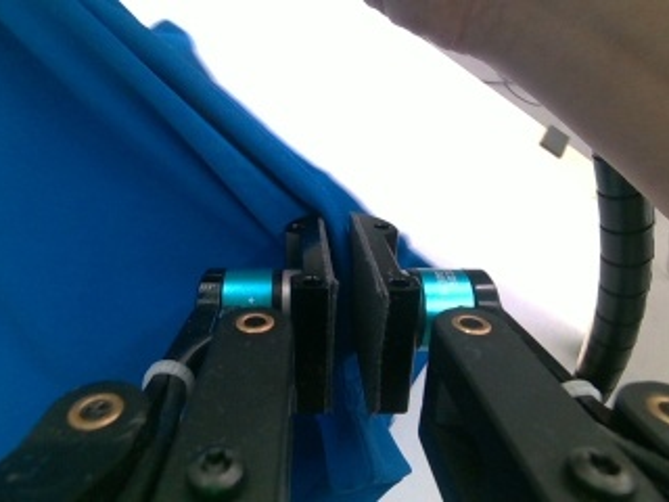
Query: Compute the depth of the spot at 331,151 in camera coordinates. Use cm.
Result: 25.3 cm
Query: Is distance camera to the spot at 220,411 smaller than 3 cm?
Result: no
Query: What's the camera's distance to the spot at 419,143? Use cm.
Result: 29.5 cm
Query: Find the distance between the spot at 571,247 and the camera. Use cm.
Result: 29.0 cm
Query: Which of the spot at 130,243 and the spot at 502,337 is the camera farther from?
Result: the spot at 130,243
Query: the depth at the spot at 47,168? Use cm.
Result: 14.7 cm
